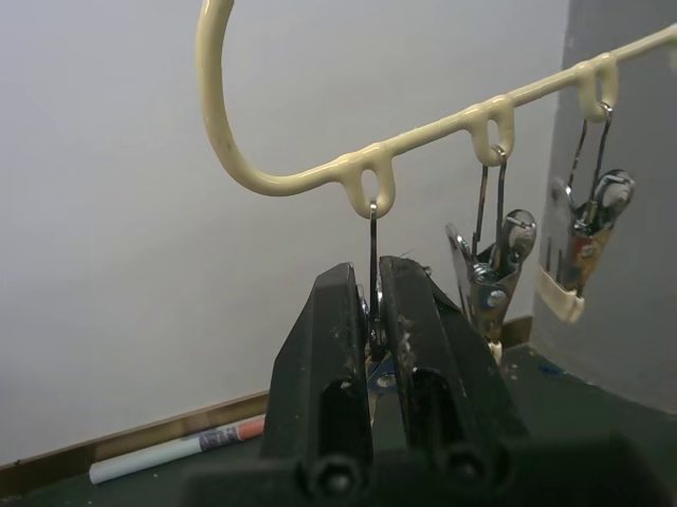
What's the distance from my viewpoint to the spot at column 434, row 362? Use a full sentence. The spot at column 434, row 362 appears at a camera distance of 6.6 centimeters.
Determine whether the spot at column 317, row 348 is positioned at a distance of less than 20 centimeters from the camera. (yes/no) yes
What distance separates the spot at column 437, row 356 from the spot at column 447, row 389? Use a full sentence. distance from the spot at column 437, row 356 to the spot at column 447, row 389 is roughly 0.6 centimeters
Compute the depth of the spot at column 387, row 147 in camera coordinates. Use a full sentence. The estimated depth of the spot at column 387, row 147 from the camera is 11.2 centimeters.
